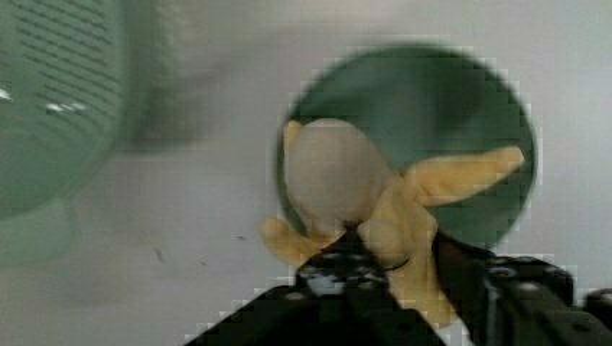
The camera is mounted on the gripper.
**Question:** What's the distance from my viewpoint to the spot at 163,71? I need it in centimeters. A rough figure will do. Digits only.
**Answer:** 29

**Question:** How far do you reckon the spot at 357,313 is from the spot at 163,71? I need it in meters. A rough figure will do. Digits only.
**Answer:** 0.24

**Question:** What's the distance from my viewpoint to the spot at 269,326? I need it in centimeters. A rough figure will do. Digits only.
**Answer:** 9

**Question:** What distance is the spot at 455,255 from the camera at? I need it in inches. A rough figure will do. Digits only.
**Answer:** 6

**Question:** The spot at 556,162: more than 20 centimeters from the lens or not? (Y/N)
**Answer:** Y.

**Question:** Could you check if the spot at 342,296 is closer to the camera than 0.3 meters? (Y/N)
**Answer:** Y.

